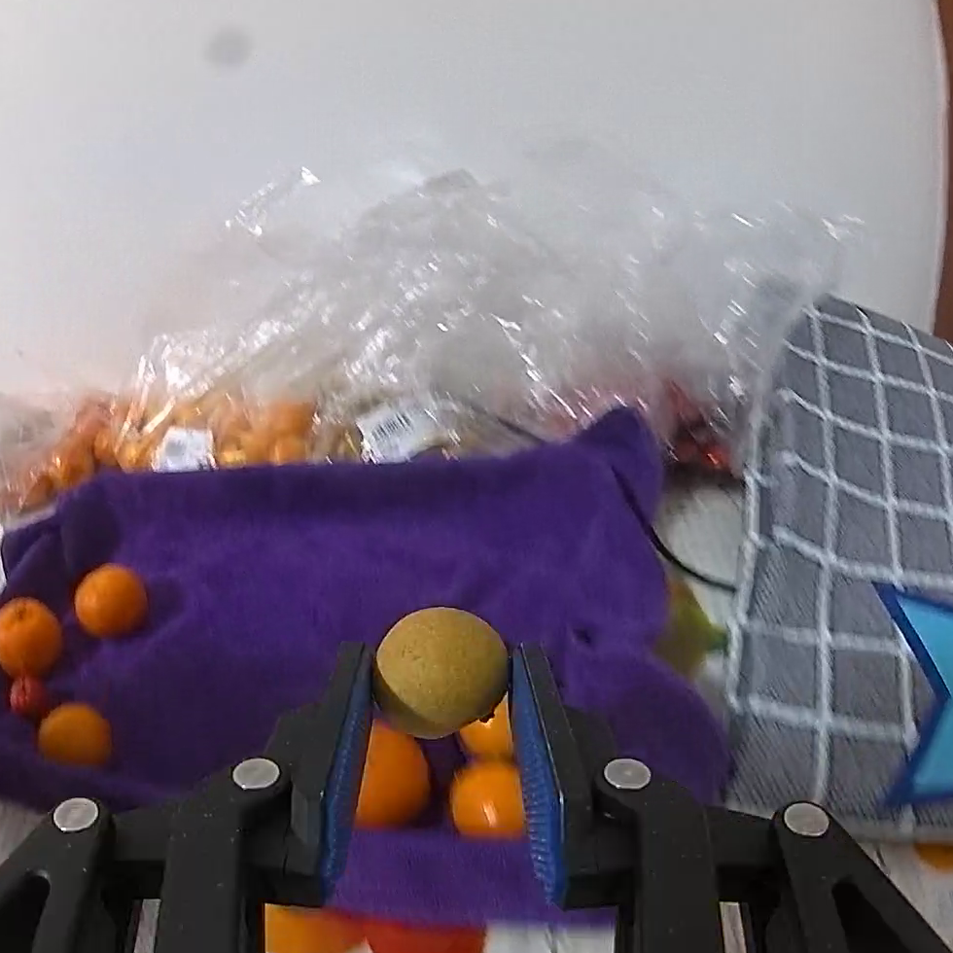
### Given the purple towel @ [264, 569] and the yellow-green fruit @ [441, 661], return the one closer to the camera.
the yellow-green fruit

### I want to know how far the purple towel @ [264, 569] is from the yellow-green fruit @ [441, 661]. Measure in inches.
approx. 9.0 inches

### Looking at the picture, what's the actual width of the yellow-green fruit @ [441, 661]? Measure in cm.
approx. 2.5 centimeters

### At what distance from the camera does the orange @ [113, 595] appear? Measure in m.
approx. 0.276 meters

